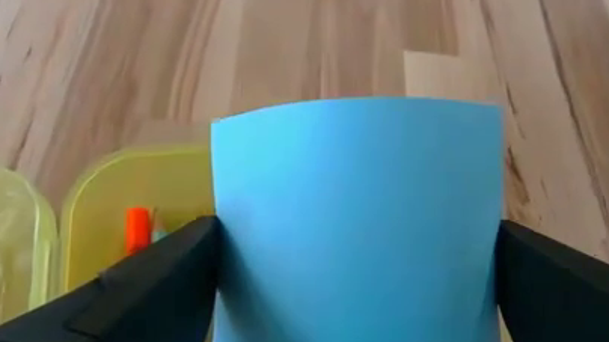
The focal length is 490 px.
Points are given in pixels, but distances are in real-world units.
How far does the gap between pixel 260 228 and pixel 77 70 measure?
0.633ft

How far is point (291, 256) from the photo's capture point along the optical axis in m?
0.085

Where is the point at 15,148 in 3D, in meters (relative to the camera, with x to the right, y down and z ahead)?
(-0.128, -0.010, 0.220)

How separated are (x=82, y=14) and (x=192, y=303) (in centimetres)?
22.2

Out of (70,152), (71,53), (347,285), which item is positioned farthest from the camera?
(71,53)

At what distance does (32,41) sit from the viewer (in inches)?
9.67

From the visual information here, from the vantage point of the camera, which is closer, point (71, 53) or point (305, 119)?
point (305, 119)

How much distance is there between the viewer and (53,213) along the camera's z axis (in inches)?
8.18

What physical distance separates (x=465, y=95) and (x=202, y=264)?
0.200 m

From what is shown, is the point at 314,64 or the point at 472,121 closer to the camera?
the point at 472,121

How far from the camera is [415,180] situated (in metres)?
0.082

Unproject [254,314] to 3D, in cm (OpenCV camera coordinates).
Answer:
(-0.9, 2.6, 9.1)

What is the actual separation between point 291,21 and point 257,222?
198 millimetres

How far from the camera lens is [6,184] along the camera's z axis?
0.212 meters

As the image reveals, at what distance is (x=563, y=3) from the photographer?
0.290 m

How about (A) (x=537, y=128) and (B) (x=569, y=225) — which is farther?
(A) (x=537, y=128)

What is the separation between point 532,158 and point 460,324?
179 mm

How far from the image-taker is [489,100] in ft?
0.829

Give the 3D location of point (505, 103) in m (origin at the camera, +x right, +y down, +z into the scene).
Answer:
(0.106, -0.036, 0.253)

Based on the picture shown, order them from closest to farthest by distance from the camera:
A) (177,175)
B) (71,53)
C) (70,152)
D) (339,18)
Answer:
(177,175), (70,152), (71,53), (339,18)

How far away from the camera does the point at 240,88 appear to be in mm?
243

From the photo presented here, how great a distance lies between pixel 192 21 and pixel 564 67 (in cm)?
20.8

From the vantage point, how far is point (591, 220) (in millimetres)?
226
